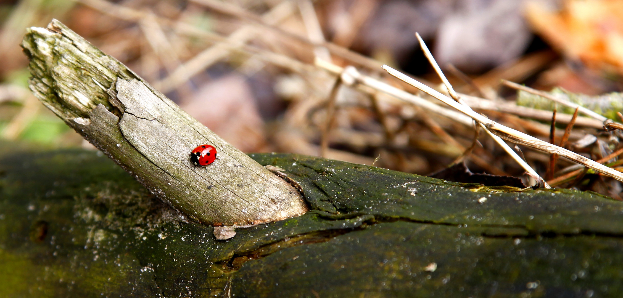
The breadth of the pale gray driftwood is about 20 millimeters.
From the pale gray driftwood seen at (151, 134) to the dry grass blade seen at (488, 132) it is 96 millimeters.
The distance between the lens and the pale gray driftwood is 107 millimeters.
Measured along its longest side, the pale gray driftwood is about 77 millimeters.
